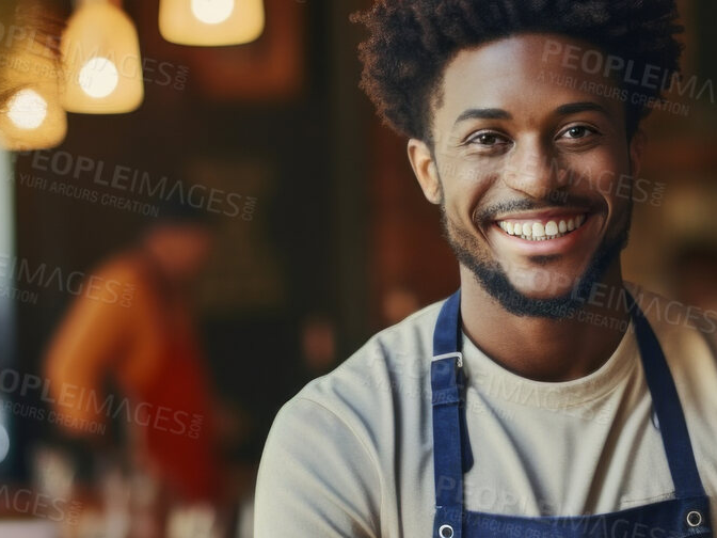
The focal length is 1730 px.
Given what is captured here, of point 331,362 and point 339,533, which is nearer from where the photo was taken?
point 339,533

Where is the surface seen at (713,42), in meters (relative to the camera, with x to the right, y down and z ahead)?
(1.43, -0.92, 6.93)

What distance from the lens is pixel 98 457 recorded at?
646 cm

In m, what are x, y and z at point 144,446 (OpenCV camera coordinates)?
(-0.66, 0.56, 5.49)

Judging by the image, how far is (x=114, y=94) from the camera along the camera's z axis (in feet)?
13.3

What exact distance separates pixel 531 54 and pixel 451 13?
0.10 meters

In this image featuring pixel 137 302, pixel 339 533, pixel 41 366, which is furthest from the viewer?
pixel 41 366

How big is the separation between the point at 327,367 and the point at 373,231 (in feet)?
4.13

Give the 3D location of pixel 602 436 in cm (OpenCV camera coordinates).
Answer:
(26, 18, 184)

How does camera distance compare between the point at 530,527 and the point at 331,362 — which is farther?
the point at 331,362

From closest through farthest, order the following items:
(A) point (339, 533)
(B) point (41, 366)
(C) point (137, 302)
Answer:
1. (A) point (339, 533)
2. (C) point (137, 302)
3. (B) point (41, 366)

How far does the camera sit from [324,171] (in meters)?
7.10

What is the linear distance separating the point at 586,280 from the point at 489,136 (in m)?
0.18

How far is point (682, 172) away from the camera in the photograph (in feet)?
23.0

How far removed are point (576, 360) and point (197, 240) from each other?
13.3ft

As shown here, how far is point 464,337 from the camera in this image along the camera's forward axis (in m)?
1.92

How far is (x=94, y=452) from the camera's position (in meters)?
6.53

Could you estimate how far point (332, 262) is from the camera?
22.8 ft

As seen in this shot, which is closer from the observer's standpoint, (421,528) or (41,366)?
(421,528)

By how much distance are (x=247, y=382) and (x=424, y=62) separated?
204 inches

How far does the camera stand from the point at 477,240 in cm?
182

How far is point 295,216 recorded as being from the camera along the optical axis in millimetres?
7046

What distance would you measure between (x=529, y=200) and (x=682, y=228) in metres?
5.64
